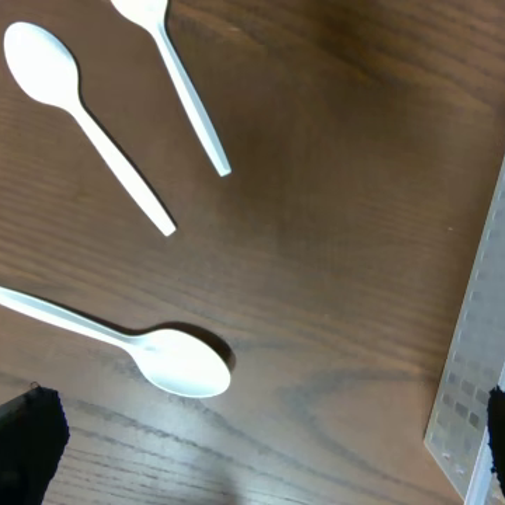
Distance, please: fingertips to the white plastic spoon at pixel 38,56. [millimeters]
290 mm

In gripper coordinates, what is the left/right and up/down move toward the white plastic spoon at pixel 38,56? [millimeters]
left: 148 mm, up: 58 mm

